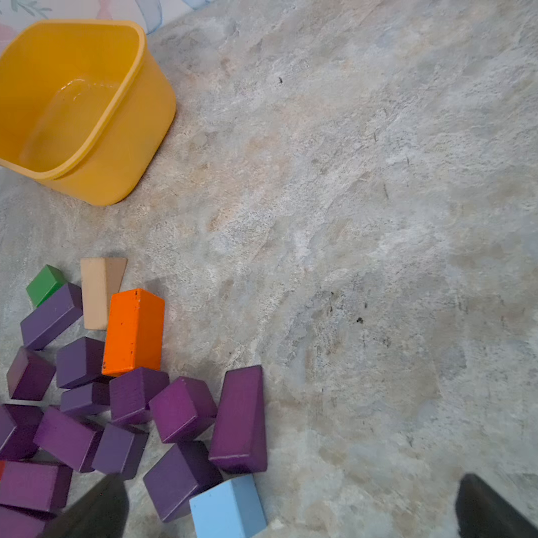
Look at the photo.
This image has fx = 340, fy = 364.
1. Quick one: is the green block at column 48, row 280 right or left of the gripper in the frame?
Left.
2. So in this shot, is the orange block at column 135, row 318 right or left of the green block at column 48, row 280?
Right.
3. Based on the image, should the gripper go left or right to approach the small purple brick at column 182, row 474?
Left.
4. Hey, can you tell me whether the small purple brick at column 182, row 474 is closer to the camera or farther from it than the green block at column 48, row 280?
Closer.
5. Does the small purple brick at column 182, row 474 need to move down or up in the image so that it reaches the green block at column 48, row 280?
Up.
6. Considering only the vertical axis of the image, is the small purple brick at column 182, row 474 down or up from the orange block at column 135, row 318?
Down.
